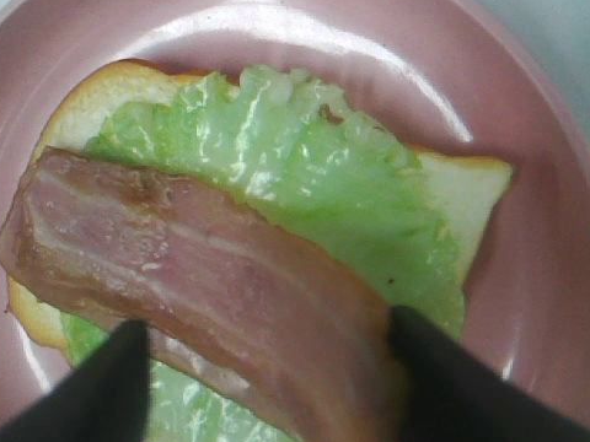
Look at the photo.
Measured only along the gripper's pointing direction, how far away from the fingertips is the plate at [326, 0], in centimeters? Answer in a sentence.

For the fingertips to be even with the plate at [326, 0], the arm must advance 8.4 centimeters.

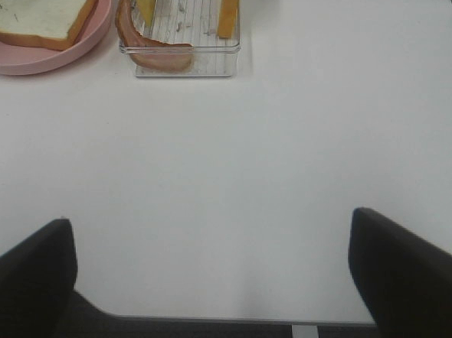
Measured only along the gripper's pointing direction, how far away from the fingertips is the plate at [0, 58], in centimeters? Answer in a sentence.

For the fingertips to be even with the plate at [0, 58], the arm must advance 37.1 centimeters.

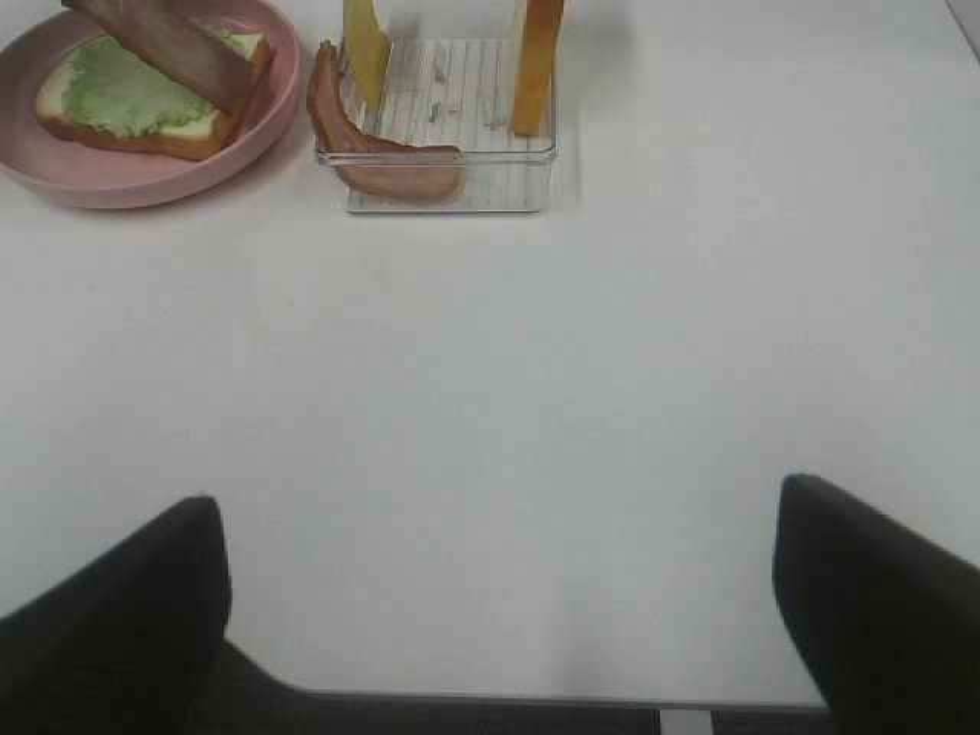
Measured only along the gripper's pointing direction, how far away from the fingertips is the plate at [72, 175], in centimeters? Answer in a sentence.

For the fingertips to be even with the plate at [72, 175], the arm must advance 37.1 centimeters.

